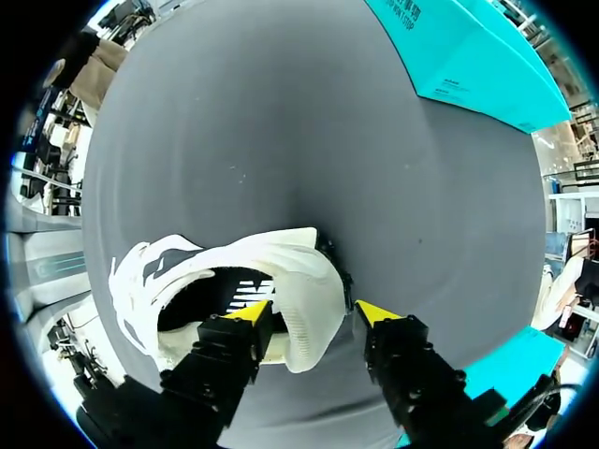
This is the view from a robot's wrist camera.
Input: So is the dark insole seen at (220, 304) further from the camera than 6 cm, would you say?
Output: yes
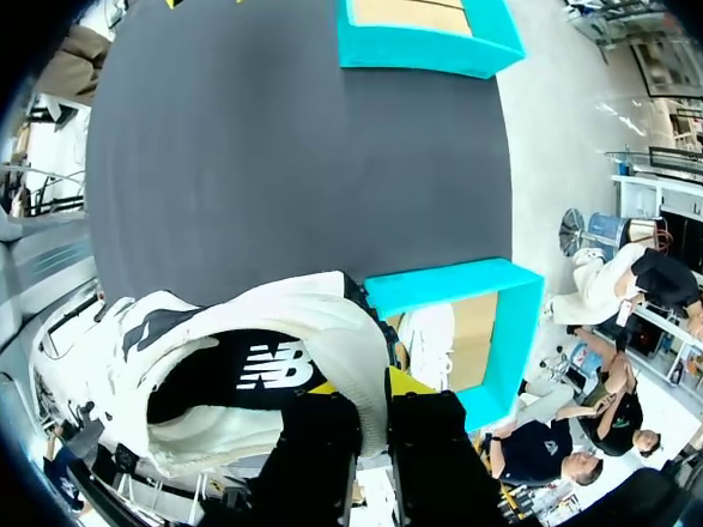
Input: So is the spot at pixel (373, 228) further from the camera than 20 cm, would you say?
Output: yes
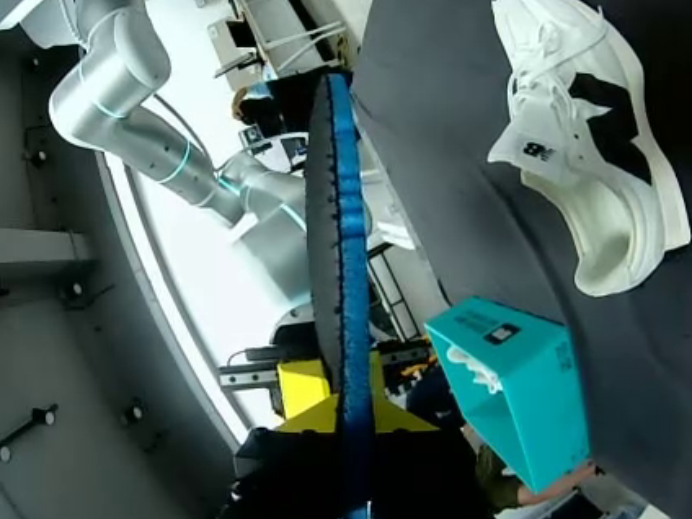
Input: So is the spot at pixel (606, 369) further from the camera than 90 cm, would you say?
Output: no
